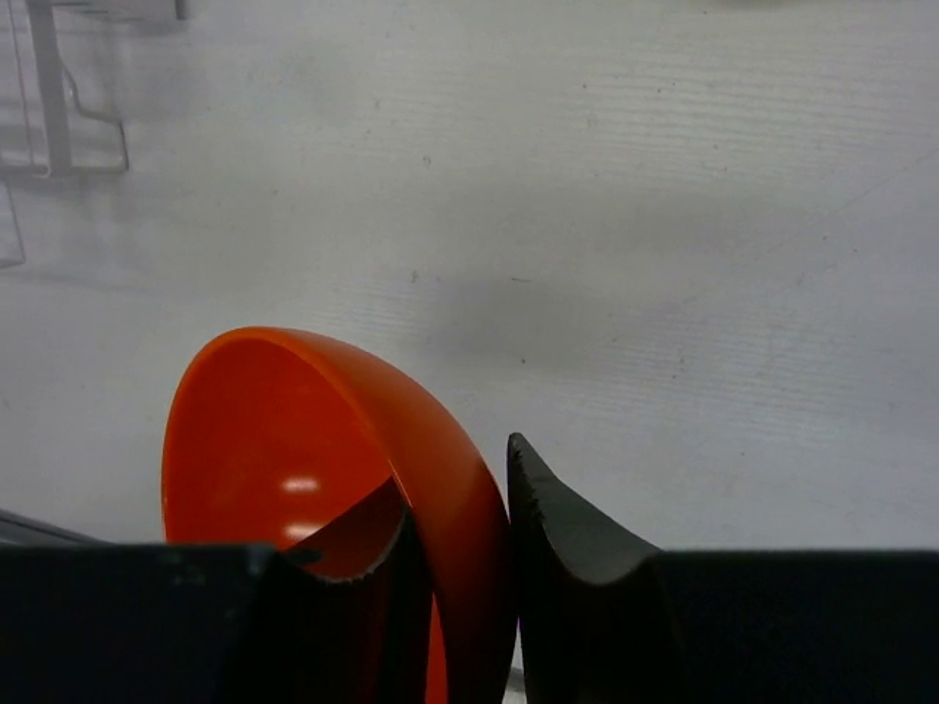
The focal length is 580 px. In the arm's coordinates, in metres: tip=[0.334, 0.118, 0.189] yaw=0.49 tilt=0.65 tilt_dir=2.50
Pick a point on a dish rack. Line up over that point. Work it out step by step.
Dish rack: at (47, 121)
Going straight down, the gripper lands at: (581, 303)
Offset right in the picture ≈ -0.294 m
Offset up in the picture ≈ 0.098 m
Picture right, in the arm's axes = (cos(yaw), sin(yaw)) = (cos(0.49), sin(0.49)) = (0.882, 0.471)
Picture up, in the arm's axes = (-sin(yaw), cos(yaw)) = (-0.471, 0.882)
Move = offset right * picture right + offset up * picture up = -0.294 * (0.882, 0.471) + 0.098 * (-0.471, 0.882) = (-0.305, -0.052) m
New position = tip + move = (0.334, 0.118) + (-0.305, -0.052) = (0.029, 0.066) m
Distance to move = sqrt((-0.305)^2 + (-0.052)^2) = 0.309 m
Lined up before the move (within 0.02 m)? 0.309 >= 0.02, so no
